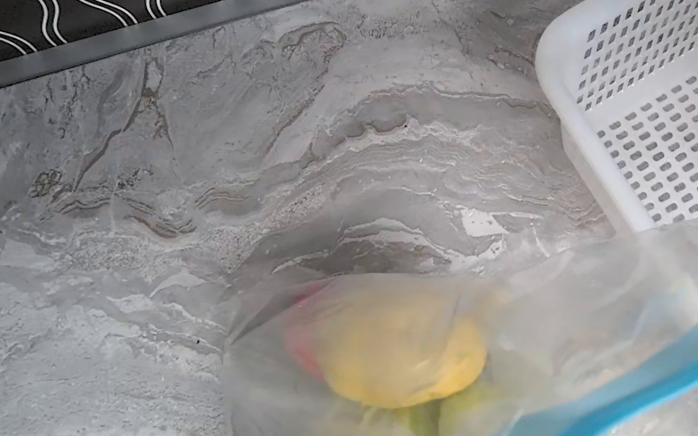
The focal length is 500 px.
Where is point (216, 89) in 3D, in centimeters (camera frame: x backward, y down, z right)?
(-43.8, -9.4, -9.9)

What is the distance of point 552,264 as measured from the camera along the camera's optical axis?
347mm

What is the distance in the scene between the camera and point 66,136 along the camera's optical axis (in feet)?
1.458

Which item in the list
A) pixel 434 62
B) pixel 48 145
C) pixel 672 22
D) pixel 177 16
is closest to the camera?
pixel 672 22

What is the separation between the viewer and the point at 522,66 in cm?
40.4

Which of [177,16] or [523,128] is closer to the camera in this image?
[523,128]

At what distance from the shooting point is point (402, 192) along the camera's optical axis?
38.8 cm

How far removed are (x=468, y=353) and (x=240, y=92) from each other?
0.276 m

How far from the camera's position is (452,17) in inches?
16.78

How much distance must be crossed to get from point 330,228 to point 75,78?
0.233m

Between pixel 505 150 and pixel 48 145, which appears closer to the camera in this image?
pixel 505 150

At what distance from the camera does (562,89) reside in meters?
0.279

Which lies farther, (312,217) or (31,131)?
(31,131)

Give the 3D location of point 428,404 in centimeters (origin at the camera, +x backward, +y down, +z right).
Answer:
(-26.7, 9.5, 4.4)

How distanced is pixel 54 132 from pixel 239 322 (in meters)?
0.203

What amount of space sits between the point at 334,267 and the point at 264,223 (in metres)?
0.062

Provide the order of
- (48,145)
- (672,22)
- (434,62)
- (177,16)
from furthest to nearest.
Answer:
(177,16) > (48,145) > (434,62) > (672,22)

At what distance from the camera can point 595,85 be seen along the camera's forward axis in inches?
13.58

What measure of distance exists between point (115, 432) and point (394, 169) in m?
0.254

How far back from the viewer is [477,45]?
0.415 meters

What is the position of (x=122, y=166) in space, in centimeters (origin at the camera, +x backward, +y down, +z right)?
(-43.0, -3.4, -16.3)

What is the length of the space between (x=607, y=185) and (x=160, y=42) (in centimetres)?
37.9

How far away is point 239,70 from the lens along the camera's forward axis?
440 mm
